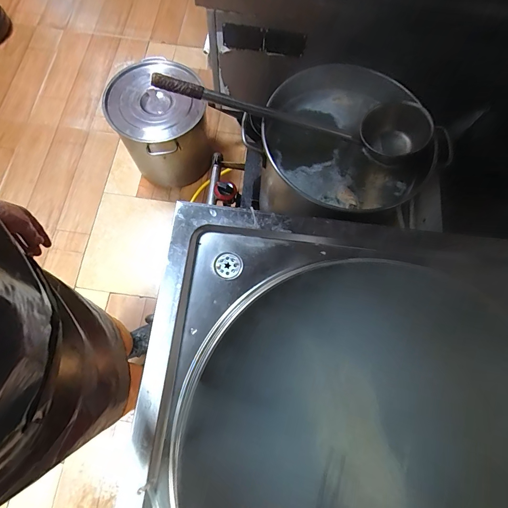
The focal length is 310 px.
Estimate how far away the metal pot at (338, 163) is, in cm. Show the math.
Opposite edges: (242, 141), (450, 141)
Physical span ≈ 47.4 cm
Apparent span = 450 − 242 = 208 px
Distance = focal length × physical span ÷ apparent span = 310 × 47.4 ÷ 208 = 70.6 cm
